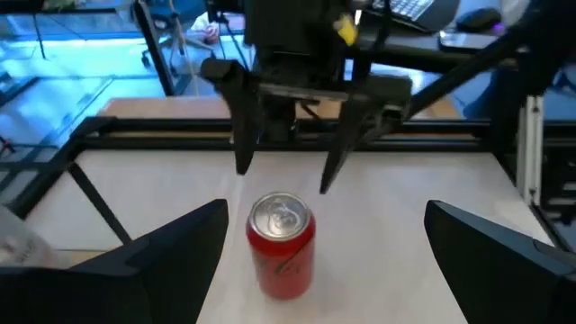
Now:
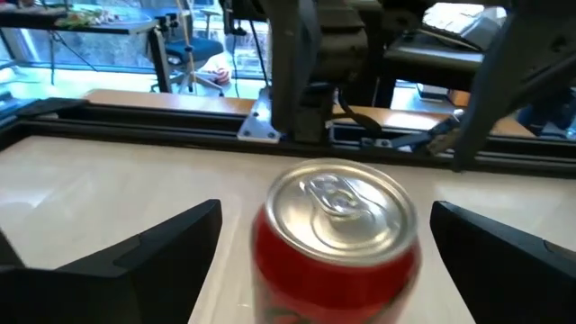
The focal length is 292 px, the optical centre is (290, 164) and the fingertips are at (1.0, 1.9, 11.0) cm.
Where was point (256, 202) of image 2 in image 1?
[249, 186]
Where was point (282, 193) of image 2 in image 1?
[257, 210]
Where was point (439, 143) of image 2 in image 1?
[371, 135]
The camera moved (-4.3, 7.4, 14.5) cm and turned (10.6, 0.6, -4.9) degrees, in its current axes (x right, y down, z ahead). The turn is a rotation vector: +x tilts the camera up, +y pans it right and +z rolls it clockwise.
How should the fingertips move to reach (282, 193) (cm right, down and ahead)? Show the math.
In image 1: (257, 210)
Lens distortion: small
Corrected for the turn = (257, 210) rotated by (-10.6, -0.6, 4.9) degrees = (246, 264)
Parallax in y = 264 − 193 = 71 px
Pixels from centre = 264 − 164 = 100 px
Depth = (focal length × move down − pixels from centre × move ahead) / parallax = (292 × 7.4 − 100 × 14.5) / 71 = (2160.8 − 1450) / 71 = 710.8 / 71 = 10.0 cm
Right of the camera = (x − centre x) × depth / focal length = (282 − 290) × 10.0 / 292 = -0.3 cm
Down from the camera = (y − centre y) × depth / focal length = (193 − 164) × 10.0 / 292 = 1.0 cm
From the fingertips = (right, down, depth) − fingertips = (-0.3, 1.0, 10.0) − (1.0, 1.9, 11.0) = (-1.3, -0.9, -1.0) cm
Is that point where the fingertips would close? maybe
